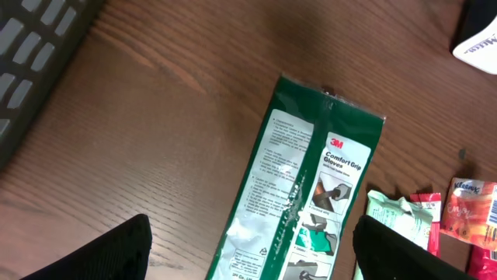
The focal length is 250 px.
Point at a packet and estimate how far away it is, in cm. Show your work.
Location: (318, 137)
Endpoints: (243, 177), (347, 215)
Size in pixels = √((347 − 243)² + (215 − 177)²) = 111 px
Actual size ≈ 13.0 cm
Depth = focal length × actual size / size in pixels = 250 × 13.0 / 111 = 29.3 cm
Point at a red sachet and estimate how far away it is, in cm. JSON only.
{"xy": [427, 201], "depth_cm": 30.9}
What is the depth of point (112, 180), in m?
0.266
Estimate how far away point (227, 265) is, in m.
0.275
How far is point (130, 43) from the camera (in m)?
0.275
